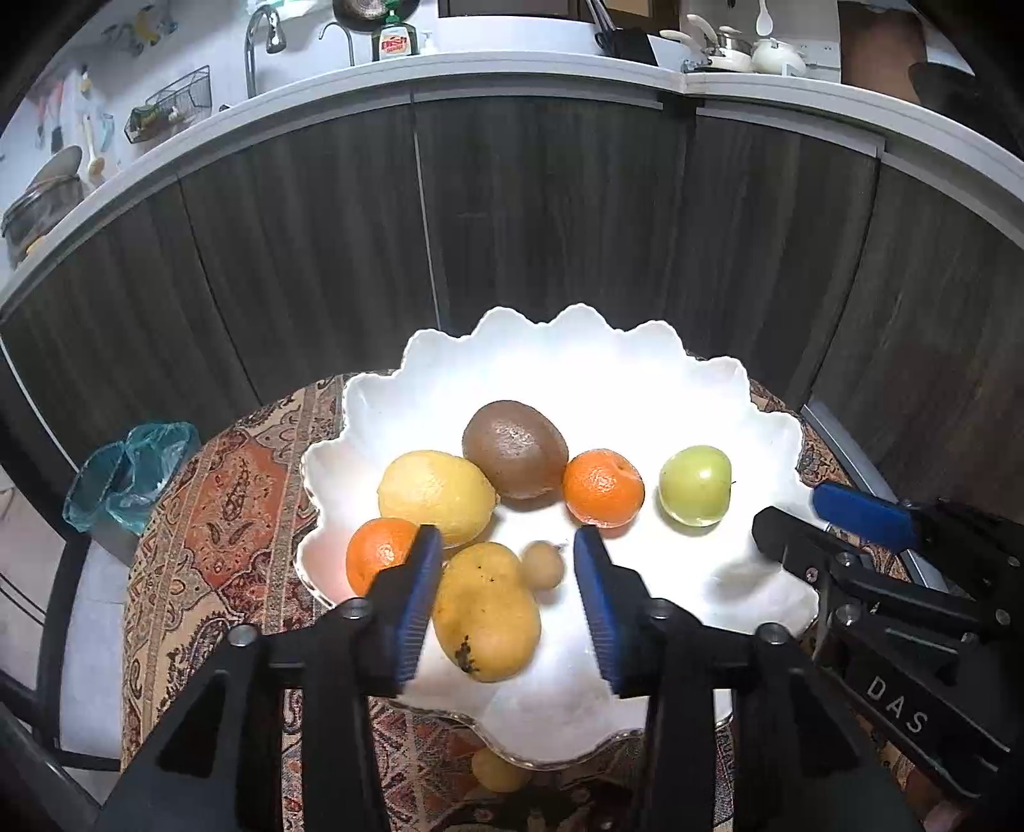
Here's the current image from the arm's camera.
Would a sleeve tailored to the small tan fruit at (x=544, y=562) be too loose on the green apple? No
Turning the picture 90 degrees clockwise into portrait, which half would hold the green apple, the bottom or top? Bottom
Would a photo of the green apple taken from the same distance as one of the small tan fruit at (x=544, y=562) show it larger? Yes
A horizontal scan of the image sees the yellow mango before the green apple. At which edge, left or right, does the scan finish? Right
